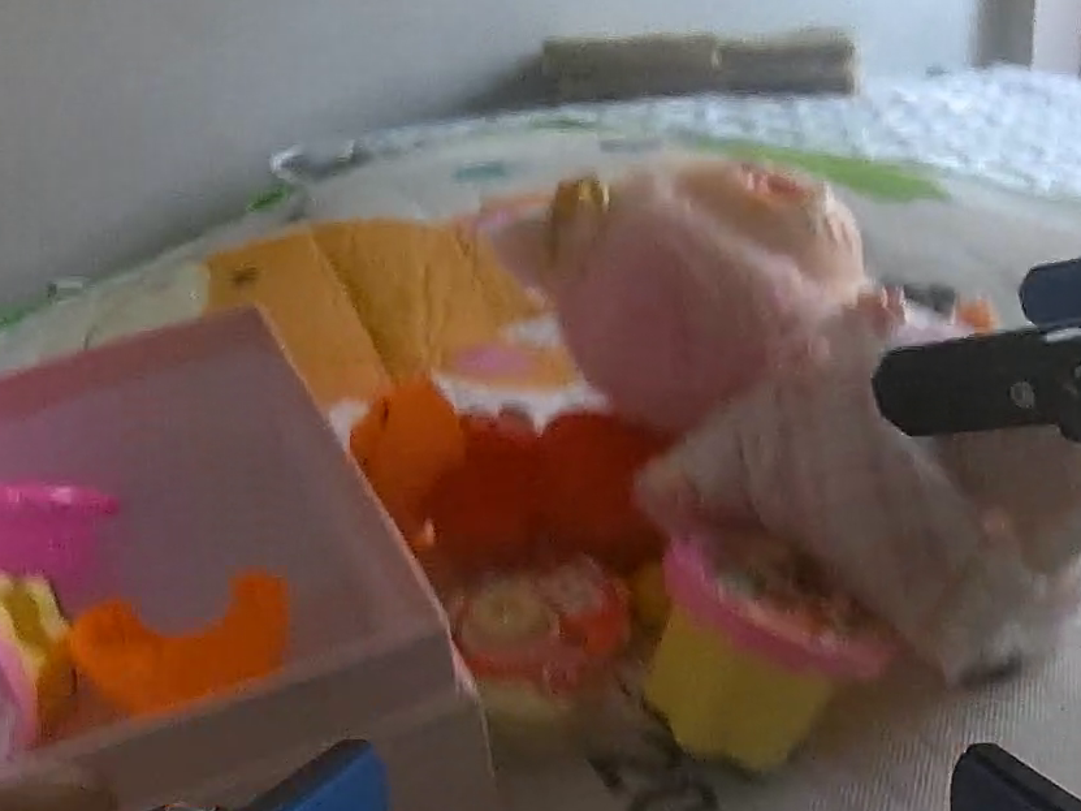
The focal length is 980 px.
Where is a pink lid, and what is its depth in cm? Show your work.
Pixel: (795, 632)
Opposite edges: (677, 540), (875, 676)
Span in the image = sqrt((875 - 677)**2 + (676 - 540)**2) = 240 px
True span ~ 5.3 cm
Depth = focal length * true span / span in the image = 980 * 5.3 / 240 = 21.6 cm
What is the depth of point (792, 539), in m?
0.21
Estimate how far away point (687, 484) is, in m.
0.22
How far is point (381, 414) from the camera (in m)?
0.26
